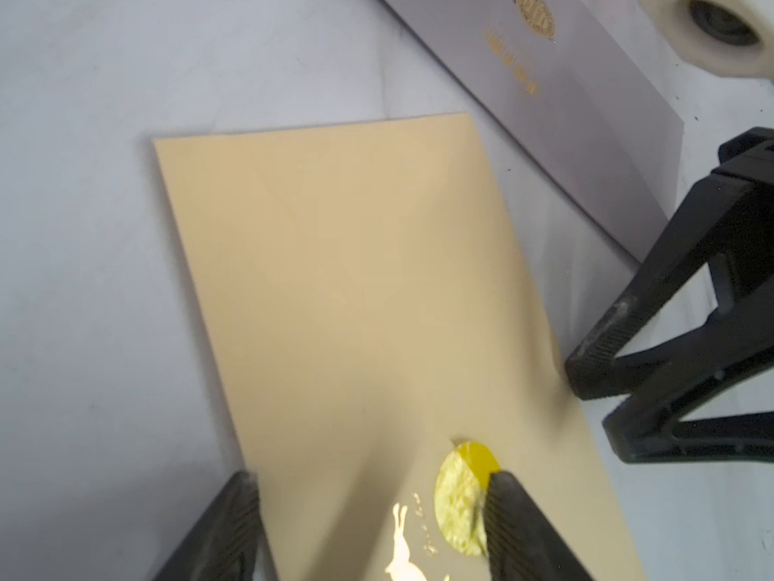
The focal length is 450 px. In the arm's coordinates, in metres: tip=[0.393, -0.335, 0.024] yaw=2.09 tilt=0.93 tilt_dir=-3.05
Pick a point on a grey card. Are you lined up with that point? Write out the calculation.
Grey card: pixel (505, 48)
Going straight down, the gripper lands at: (346, 490)
Gap right in the image ≈ 0.069 m
Gap up in the image ≈ 0.151 m
Image right, in the arm's axes = (cos(yaw), sin(yaw)) = (cos(2.09), sin(2.09)) = (-0.496, 0.868)
Image up, in the arm's axes = (-sin(yaw), cos(yaw)) = (-0.868, -0.496)
Move = gap right × image right + gap up × image up = 0.069 × (-0.496, 0.868) + 0.151 × (-0.868, -0.496) = (-0.165, -0.015) m
Goal = tip + move = (0.393, -0.335) + (-0.165, -0.015) = (0.228, -0.350) m
Length of the move = √((-0.165)² + (-0.015)²) = 0.166 m
Lined up (within 0.02 m)? 0.166 ≥ 0.02, so no
